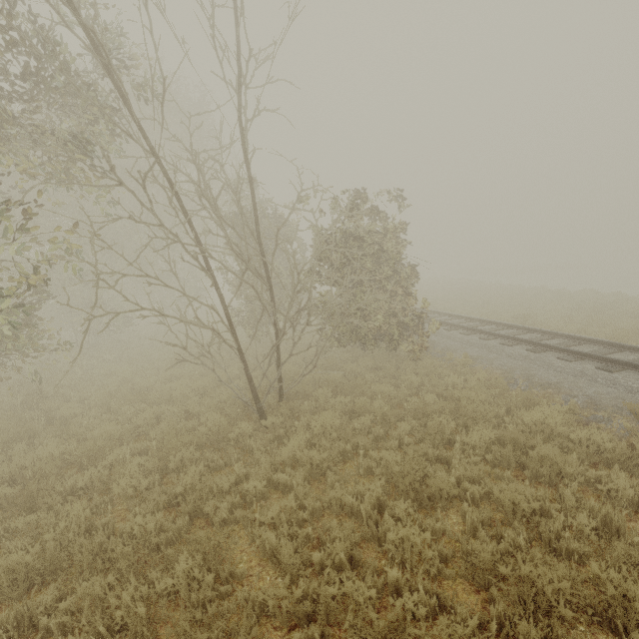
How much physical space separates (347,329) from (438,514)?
5.95 metres

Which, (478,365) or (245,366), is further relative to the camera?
(478,365)

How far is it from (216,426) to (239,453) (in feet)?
2.45

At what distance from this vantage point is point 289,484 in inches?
214

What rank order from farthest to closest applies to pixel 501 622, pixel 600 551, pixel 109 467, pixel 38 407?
1. pixel 38 407
2. pixel 109 467
3. pixel 600 551
4. pixel 501 622

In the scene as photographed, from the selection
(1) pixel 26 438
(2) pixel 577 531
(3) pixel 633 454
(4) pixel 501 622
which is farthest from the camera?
(1) pixel 26 438

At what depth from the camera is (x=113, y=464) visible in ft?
20.6

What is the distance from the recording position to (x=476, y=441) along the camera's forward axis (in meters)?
5.77

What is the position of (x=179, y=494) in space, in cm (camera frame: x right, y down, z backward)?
(-238, 297, -542)

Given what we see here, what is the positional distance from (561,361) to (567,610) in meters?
7.48

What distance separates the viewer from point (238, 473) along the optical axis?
19.0 feet

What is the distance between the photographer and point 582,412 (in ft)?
22.3

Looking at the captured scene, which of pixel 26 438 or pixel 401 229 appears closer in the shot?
pixel 26 438

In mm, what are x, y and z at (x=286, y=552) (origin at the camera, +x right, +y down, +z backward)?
(-396, 2758, -3779)

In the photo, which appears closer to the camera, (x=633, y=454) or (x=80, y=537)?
(x=80, y=537)

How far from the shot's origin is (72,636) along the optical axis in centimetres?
351

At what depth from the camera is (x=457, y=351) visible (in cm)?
1103

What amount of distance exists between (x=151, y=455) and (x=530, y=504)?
6.89m

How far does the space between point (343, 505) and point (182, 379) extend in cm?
707

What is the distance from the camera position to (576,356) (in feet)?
29.2

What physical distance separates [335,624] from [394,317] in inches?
323

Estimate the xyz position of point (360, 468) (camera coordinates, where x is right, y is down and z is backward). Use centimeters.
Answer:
(73, 264, -565)

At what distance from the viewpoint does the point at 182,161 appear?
2064 centimetres
